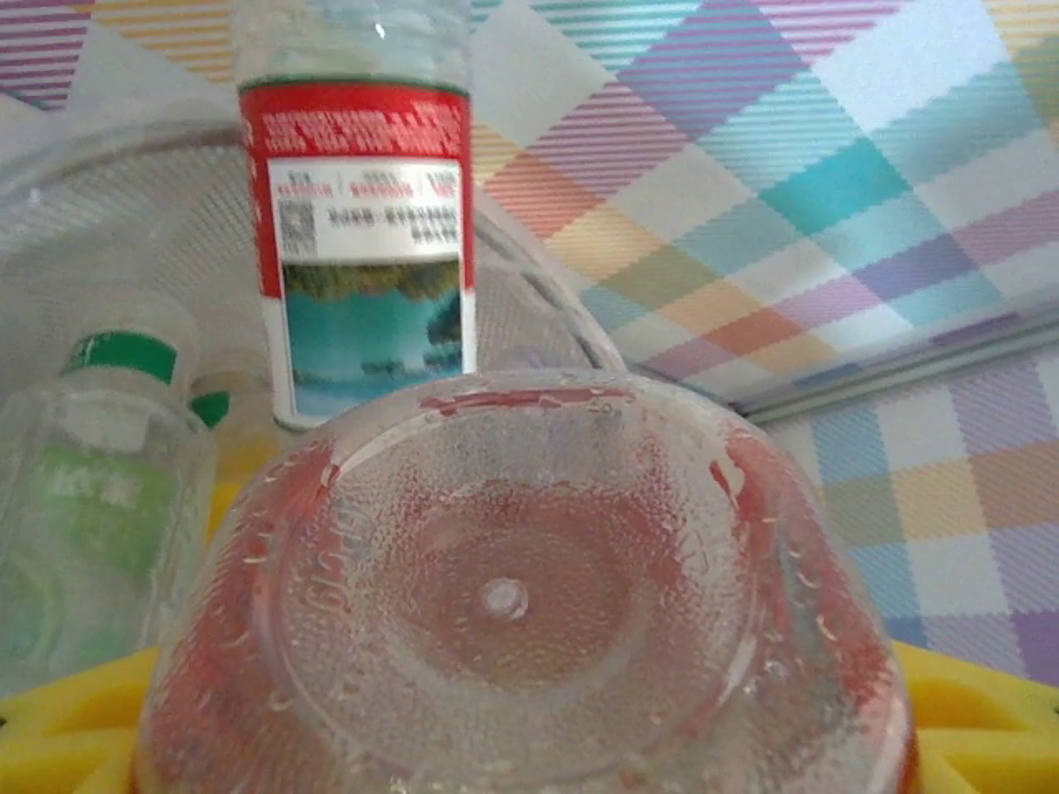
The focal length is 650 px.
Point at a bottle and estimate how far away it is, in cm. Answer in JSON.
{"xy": [354, 103], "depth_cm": 15.3}
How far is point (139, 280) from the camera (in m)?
0.203
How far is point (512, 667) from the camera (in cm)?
6.5
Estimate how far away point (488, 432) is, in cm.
8.2
